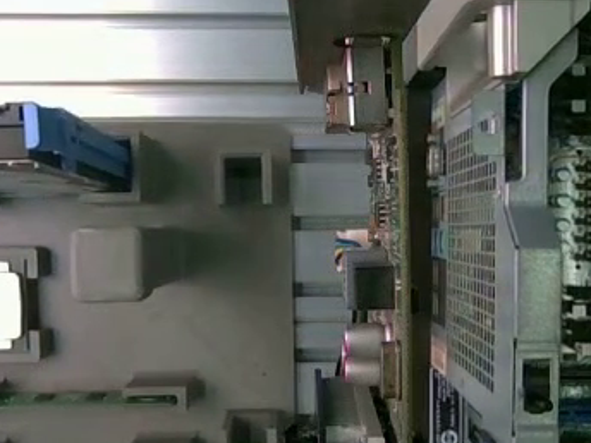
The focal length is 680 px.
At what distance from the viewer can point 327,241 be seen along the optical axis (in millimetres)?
407

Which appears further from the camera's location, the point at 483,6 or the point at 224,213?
the point at 224,213

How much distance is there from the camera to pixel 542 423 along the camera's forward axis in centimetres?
23.5

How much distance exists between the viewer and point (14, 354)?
0.39 meters

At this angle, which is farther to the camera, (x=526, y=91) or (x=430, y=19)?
(x=430, y=19)

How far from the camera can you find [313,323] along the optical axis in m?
0.41

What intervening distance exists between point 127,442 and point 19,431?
2.52 inches

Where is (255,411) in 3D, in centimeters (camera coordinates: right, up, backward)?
(-2.4, -11.2, -39.5)

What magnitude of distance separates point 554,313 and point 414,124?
178 mm

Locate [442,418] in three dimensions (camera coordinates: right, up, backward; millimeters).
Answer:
(86, -115, -386)

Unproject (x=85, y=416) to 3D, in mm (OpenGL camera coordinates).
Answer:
(-124, -115, -398)

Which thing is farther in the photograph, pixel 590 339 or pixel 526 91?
pixel 590 339

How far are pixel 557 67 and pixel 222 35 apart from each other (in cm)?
21.7

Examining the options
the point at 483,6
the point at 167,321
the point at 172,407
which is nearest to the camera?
the point at 483,6

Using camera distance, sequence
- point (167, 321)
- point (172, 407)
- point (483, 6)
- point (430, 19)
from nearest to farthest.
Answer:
point (483, 6)
point (430, 19)
point (172, 407)
point (167, 321)

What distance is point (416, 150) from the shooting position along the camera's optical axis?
0.39 metres

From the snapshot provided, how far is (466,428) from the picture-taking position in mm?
382

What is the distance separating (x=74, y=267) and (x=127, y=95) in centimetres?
17.5

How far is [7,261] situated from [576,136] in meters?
0.33

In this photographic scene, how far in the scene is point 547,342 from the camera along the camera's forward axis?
0.772 feet

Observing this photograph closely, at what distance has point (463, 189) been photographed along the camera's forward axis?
31.6cm

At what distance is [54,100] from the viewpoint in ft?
1.35

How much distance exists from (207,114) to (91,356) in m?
0.16
